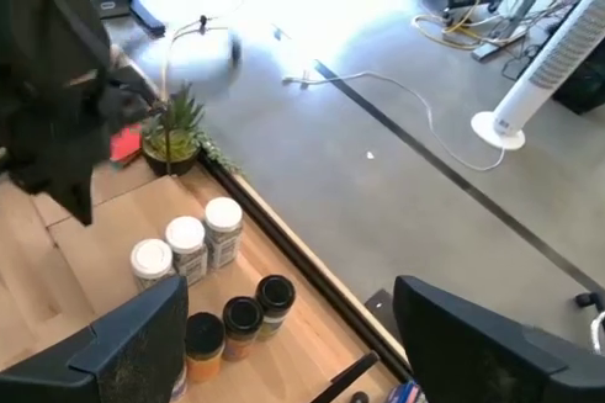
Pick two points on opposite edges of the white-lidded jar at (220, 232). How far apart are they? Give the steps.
Physical size ≈ 4.2 cm
Endpoints: (207, 232), (240, 232)
Size in pixels = 240 - 207 = 33 px
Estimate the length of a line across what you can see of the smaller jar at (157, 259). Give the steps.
Physical size ≈ 4.4 cm
Endpoints: (133, 268), (171, 255)
Size in pixels = √((171 - 133)² + (268 - 255)²) = 40 px
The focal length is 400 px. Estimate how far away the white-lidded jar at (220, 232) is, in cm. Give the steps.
Depth = focal length · physical size / size in pixels = 400 · 4.2 / 33 = 50.9 cm
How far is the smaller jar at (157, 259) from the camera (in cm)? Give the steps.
Depth = focal length · physical size / size in pixels = 400 · 4.4 / 40 = 44.0 cm
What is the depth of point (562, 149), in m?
2.22
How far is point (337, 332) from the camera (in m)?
0.58
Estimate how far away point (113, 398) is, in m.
0.06
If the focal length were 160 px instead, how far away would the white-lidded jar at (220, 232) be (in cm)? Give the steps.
Depth = focal length · physical size / size in pixels = 160 · 4.2 / 33 = 20.4 cm
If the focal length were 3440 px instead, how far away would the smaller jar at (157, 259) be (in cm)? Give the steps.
Depth = focal length · physical size / size in pixels = 3440 · 4.4 / 40 = 378.4 cm
